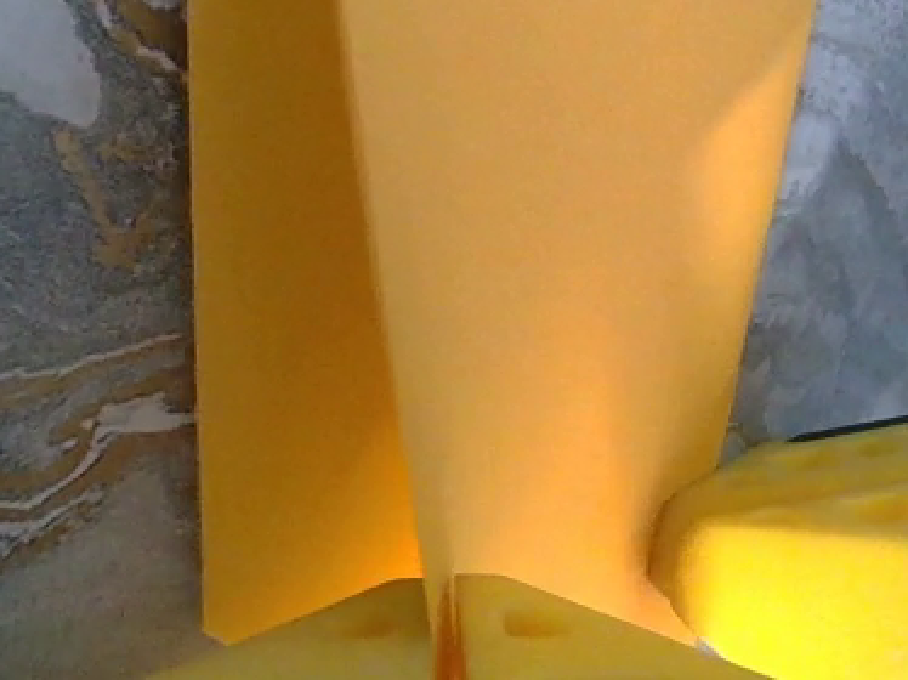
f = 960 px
Measured from the fingertips, the orange-yellow paper near [545, 30] is 2.6 inches away.
